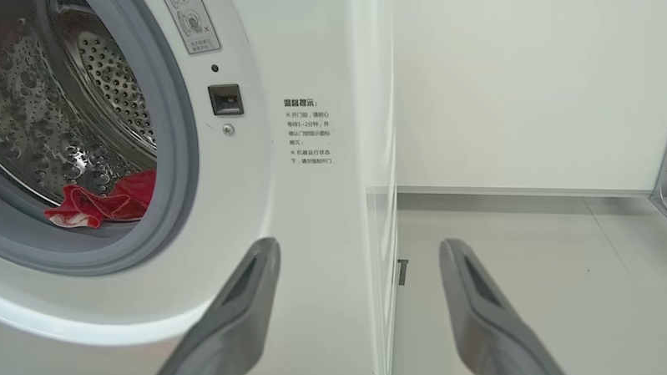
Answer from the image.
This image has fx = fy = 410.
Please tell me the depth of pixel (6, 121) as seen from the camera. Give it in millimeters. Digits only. 514
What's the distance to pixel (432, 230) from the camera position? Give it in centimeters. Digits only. 90.7
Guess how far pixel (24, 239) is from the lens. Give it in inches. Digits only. 15.6
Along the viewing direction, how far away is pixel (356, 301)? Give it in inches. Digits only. 13.0
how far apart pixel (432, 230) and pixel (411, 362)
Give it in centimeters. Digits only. 36.3
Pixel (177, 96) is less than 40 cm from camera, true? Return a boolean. true
